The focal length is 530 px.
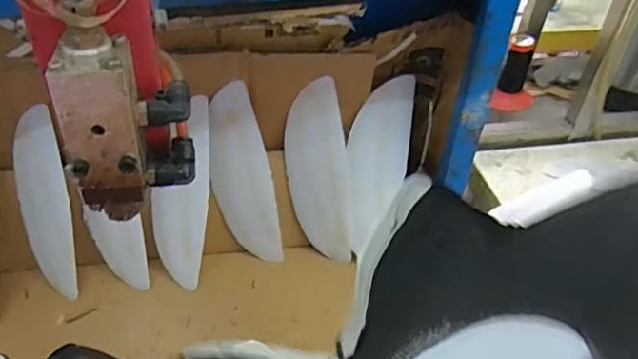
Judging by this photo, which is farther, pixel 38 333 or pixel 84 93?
pixel 38 333

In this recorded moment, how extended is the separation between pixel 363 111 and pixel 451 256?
0.33 metres

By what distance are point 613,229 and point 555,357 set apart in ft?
0.20

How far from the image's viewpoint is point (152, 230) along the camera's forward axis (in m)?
0.61

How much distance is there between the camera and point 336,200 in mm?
637

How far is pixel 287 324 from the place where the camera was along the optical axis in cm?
58.4

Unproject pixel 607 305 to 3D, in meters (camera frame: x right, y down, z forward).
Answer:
(0.111, 0.050, 0.221)

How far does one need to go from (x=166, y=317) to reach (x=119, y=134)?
1.273 ft

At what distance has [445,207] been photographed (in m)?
0.34

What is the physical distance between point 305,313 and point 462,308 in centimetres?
33.4

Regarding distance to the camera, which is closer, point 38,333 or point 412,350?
point 412,350

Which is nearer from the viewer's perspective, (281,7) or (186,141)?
(186,141)

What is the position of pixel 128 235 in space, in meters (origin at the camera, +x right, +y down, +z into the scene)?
(-0.224, 0.066, 0.600)

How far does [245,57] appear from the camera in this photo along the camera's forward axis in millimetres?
567

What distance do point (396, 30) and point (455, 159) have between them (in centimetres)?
15.2

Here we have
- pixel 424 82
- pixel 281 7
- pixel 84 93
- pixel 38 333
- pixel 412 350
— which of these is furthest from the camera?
pixel 424 82

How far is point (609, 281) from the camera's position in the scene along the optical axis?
0.739 ft

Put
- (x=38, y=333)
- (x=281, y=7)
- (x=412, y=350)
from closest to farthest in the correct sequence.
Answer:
(x=412, y=350) → (x=281, y=7) → (x=38, y=333)

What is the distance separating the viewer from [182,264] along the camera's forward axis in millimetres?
609

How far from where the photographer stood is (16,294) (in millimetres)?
581

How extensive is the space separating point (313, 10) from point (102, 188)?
0.28 metres

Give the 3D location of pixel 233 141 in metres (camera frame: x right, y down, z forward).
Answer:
(-0.097, -0.042, 0.598)

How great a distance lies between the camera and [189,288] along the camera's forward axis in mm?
610
